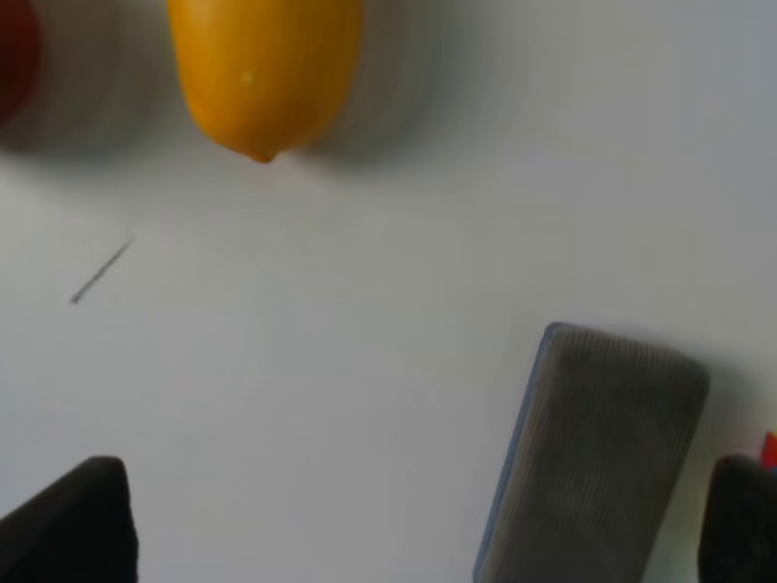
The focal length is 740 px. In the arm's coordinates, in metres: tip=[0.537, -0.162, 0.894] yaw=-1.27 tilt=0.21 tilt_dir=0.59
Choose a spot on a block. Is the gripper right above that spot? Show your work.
Block: at (596, 450)
Going straight down, the gripper lands at: (409, 289)
Offset right in the picture ≈ 0.067 m
Offset up in the picture ≈ -0.053 m
Picture right, in the arm's axes = (cos(yaw), sin(yaw)) = (cos(-1.27), sin(-1.27)) = (0.296, -0.955)
Picture up, in the arm's axes = (-sin(yaw), cos(yaw)) = (0.955, 0.296)
Move = offset right × picture right + offset up × picture up = 0.067 × (0.296, -0.955) + (-0.053) × (0.955, 0.296) = (-0.031, -0.080) m
New position = tip + move = (0.537, -0.162) + (-0.031, -0.080) = (0.506, -0.242) m
Length of the move = √((-0.031)² + (-0.080)²) = 0.086 m
Lined up (within 0.02 m)? 0.086 ≥ 0.02, so no
